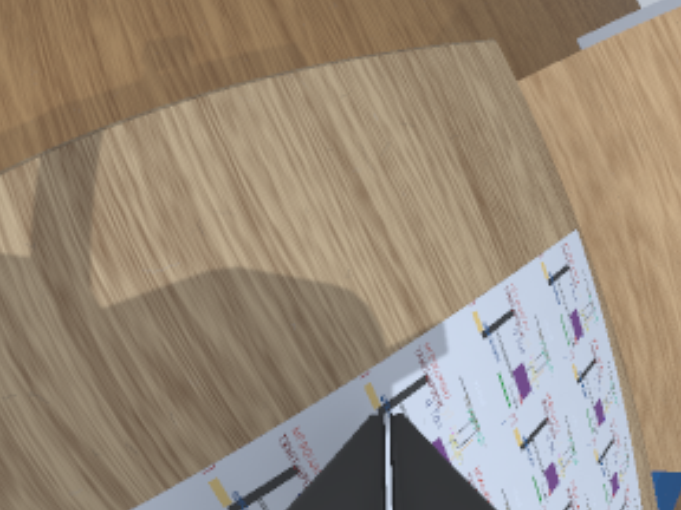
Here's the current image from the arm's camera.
Prompt: What horizontal-and-vertical displacement aligns the gripper with the spot at (292, 154) in centimeters? Round it. Reply in plain English.
Response: Move the gripper 3 cm to the left and 8 cm up.

Prompt: In image terms, is the spot at (344, 128) left of the end effector? Reply YES or NO.
Response: YES

Prompt: Estimate the distance between the fingertips and the spot at (523, 397). Report lengths in centimeters. Round it. Reply in plain English.
Response: About 8 cm straight-line.

Prompt: How far in front of the end effector tip, along its axis, is the spot at (292, 154) in centimeters? Round it. Reply in plain English.
Response: Something like 3 cm.

Prompt: Would the hand remain short of the spot at (344, 128) following a 3 cm forward move along its axis? Reply YES or NO.
Response: YES

Prompt: In the wrist cam view, is the spot at (344, 128) up or down from where the gripper points, and by how much in centimeters? Round it. Reply in plain English.
Response: 9 cm up in the wrist view.

